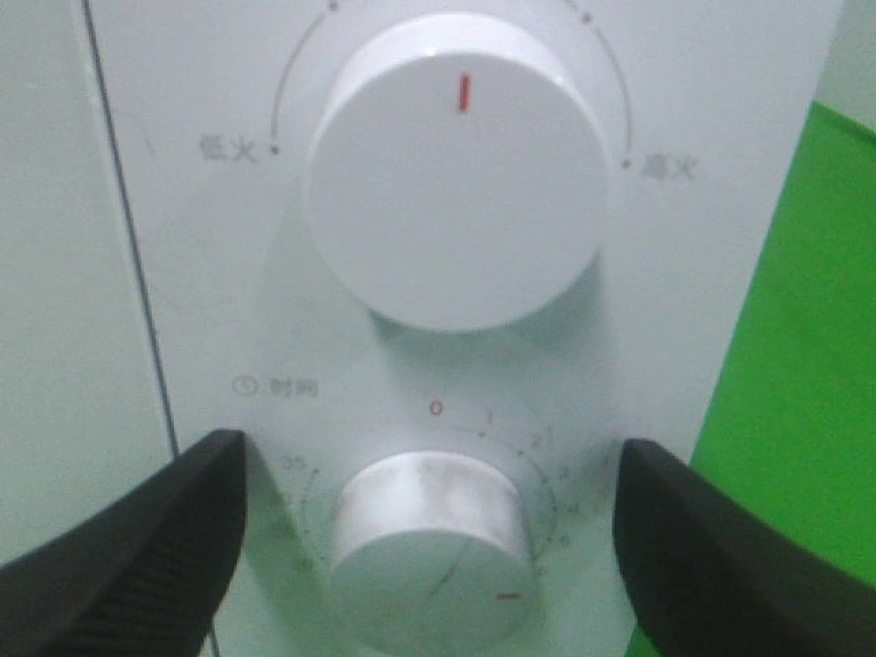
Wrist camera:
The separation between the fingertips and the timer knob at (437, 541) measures 1.1 cm.
